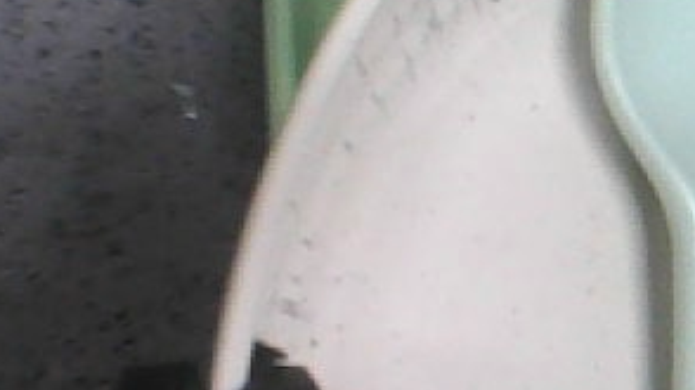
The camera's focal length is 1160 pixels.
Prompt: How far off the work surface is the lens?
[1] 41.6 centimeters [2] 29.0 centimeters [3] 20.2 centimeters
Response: [3] 20.2 centimeters

